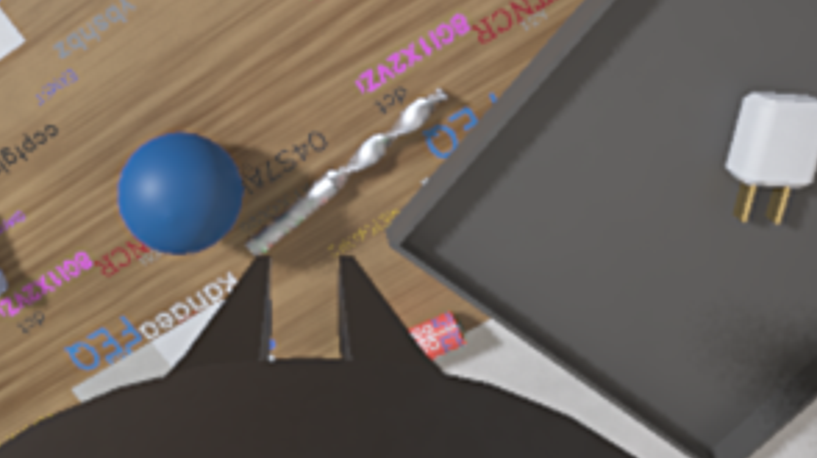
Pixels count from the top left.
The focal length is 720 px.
Taken left-right from the claw, the ball is located 4 cm left.
Comparing the tray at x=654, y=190 with the drill bit, the fingertips are nearer to the drill bit.
The off-center distance of the charger from the gripper centerline is 17 cm right.
